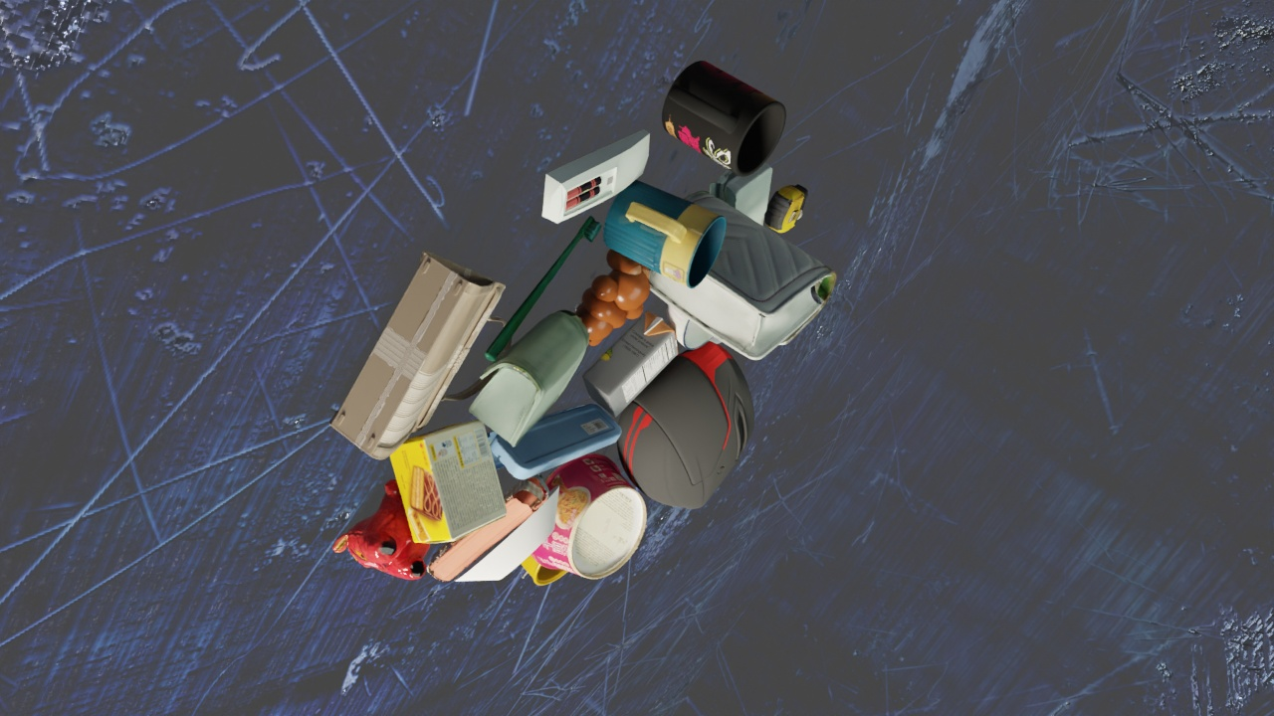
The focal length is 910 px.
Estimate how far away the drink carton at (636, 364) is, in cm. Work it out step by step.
Edge pixels: (594, 400), (668, 326)
Actual span ~ 13.5 cm
Span in the image = sqrt((668 - 594)**2 + (400 - 326)**2) = 105 px
Depth = focal length * actual span / span in the image = 910 * 13.5 / 105 = 117.0 cm
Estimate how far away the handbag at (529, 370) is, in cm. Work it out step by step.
Edge pixels: (581, 322), (484, 425)
Actual span ~ 14.6 cm
Span in the image = sqrt((581 - 484)**2 + (425 - 322)**2) = 141 px
Depth = focal length * actual span / span in the image = 910 * 14.6 / 141 = 94.2 cm
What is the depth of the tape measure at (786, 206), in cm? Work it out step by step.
Edge pixels: (794, 185), (778, 233)
Actual span ~ 7.2 cm
Span in the image = sqrt((794 - 778)**2 + (233 - 185)**2) = 51 px
Depth = focal length * actual span / span in the image = 910 * 7.2 / 51 = 128.5 cm
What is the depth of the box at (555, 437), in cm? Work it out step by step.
Edge pixels: (496, 461), (615, 420)
Actual span ~ 15.3 cm
Span in the image = sqrt((615 - 496)**2 + (461 - 420)**2) = 126 px
Depth = focal length * actual span / span in the image = 910 * 15.3 / 126 = 110.5 cm
